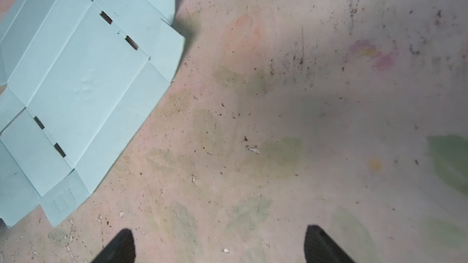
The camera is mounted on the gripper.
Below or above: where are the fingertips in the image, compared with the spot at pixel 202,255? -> above
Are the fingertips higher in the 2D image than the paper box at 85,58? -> no
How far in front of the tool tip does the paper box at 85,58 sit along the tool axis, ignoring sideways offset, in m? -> 0.200
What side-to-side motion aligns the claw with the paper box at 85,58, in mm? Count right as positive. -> -148
